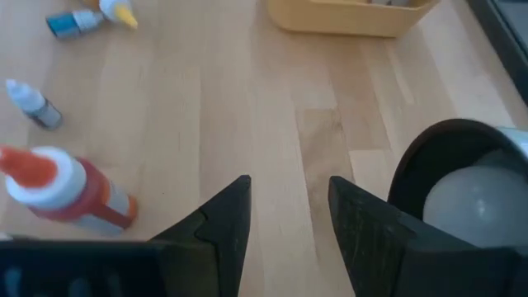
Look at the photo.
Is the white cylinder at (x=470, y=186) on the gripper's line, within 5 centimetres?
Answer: Nope.
